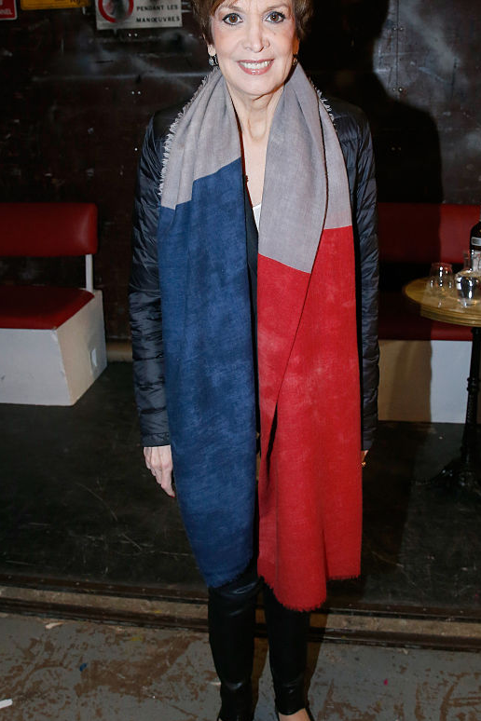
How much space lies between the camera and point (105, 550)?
268 centimetres

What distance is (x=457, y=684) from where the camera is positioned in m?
2.03

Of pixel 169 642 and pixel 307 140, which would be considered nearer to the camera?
pixel 307 140

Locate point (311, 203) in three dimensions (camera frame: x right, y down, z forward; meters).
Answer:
(0.15, -0.33, 1.44)

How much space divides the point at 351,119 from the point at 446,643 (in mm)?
1617

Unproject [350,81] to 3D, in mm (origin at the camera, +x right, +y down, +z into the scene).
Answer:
(617, -1572, 3860)

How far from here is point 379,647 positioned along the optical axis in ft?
7.14

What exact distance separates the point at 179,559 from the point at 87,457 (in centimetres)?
96

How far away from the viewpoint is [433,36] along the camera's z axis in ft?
12.3

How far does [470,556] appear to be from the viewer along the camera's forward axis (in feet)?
8.44

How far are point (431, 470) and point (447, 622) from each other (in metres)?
0.99

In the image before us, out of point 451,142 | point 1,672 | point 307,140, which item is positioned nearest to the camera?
point 307,140

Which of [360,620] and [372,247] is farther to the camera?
[360,620]

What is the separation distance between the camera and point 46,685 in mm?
2086

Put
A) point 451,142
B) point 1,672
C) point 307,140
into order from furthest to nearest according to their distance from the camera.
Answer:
point 451,142, point 1,672, point 307,140

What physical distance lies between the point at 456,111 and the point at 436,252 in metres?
0.83

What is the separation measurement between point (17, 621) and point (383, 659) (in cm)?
120

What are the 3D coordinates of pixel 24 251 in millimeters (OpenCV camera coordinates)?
(-1290, -651, 4186)

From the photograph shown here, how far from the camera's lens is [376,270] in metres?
1.60

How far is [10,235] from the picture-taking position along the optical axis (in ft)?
13.7

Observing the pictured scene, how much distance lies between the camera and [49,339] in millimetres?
3700

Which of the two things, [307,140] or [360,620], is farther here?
[360,620]

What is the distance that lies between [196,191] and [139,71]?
299 centimetres
